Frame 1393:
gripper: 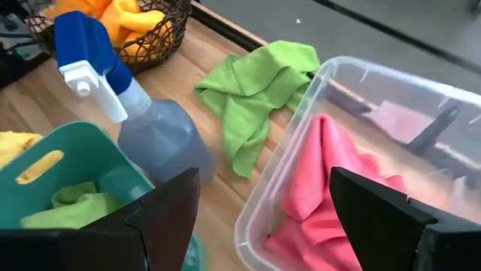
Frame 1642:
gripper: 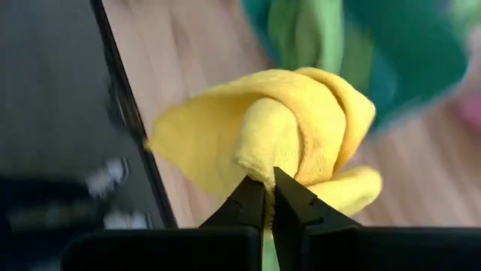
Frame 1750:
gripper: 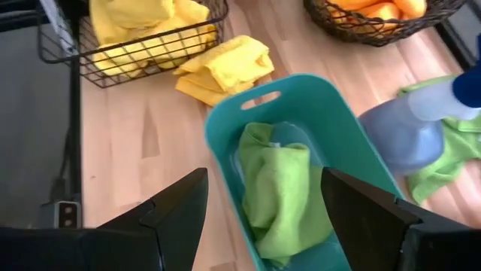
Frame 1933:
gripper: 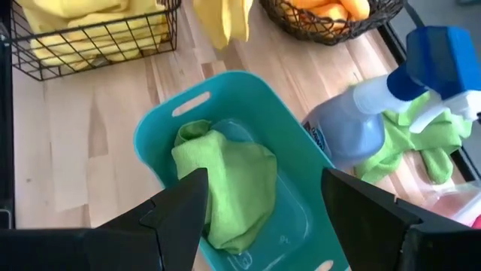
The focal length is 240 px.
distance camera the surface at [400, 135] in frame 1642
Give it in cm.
37.5
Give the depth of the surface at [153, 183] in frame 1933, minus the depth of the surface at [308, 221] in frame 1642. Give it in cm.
32.1
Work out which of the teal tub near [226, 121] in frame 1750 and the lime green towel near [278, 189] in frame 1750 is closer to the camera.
lime green towel
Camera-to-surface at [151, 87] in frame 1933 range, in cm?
43.7
